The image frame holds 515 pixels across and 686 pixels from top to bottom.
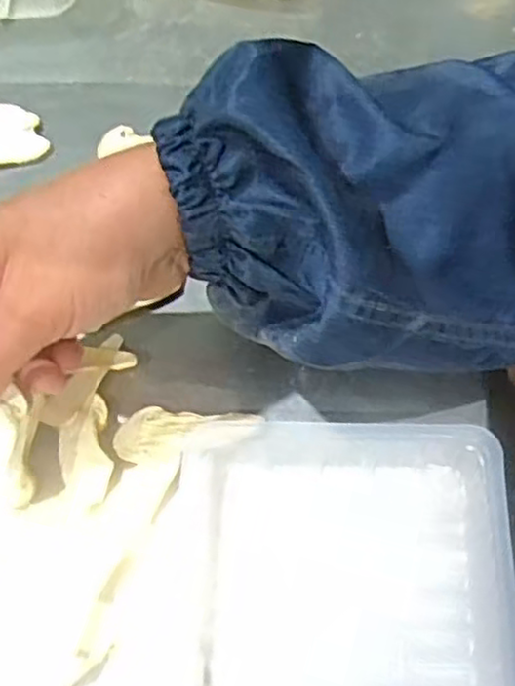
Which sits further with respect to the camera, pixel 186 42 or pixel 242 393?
pixel 186 42

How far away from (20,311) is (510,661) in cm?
23.7

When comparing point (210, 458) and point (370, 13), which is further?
point (370, 13)

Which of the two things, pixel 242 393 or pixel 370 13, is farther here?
pixel 370 13

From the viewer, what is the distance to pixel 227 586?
0.308m

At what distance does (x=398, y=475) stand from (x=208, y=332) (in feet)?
0.410

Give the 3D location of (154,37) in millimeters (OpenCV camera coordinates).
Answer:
(-65, -198, 499)

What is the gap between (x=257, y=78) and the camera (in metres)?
0.267

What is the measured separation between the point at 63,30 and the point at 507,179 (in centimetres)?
34.8

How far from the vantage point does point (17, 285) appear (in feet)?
0.884

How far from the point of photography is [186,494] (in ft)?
1.077

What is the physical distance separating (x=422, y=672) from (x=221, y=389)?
16.6 centimetres

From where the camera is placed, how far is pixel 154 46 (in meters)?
0.497

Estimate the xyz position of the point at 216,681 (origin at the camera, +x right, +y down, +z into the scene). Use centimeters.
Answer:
(-1.8, 14.6, 28.8)

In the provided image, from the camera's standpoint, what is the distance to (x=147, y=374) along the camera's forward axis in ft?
1.189

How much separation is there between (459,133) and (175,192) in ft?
0.363

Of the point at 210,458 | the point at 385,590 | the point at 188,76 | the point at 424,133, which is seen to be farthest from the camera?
the point at 188,76

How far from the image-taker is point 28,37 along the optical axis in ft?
1.666

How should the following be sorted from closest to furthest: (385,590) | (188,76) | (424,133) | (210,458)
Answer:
(424,133) < (385,590) < (210,458) < (188,76)

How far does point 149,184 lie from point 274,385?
0.426ft

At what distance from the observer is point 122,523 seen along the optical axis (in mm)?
322

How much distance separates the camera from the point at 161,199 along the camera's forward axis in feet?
0.885

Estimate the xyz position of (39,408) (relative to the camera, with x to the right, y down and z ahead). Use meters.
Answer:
(-0.106, 0.034, 0.352)
